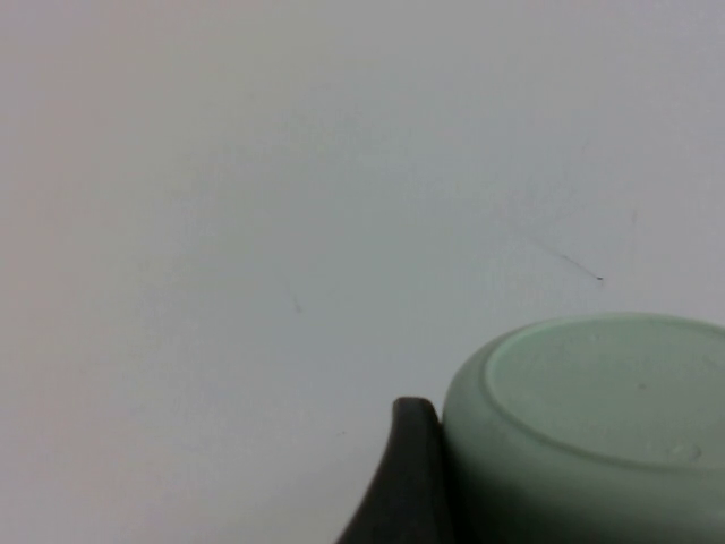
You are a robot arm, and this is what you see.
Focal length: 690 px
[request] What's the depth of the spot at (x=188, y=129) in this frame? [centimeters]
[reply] 38.9 centimeters
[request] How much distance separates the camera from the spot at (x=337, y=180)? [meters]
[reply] 0.401 meters
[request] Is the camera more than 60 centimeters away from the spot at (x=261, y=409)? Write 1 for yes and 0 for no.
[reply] 0
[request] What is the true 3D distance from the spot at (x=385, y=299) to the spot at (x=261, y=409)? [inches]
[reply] 4.0 inches
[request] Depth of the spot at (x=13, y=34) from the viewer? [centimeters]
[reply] 36.2 centimeters
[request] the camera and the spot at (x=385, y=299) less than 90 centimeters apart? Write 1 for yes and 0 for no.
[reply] 1
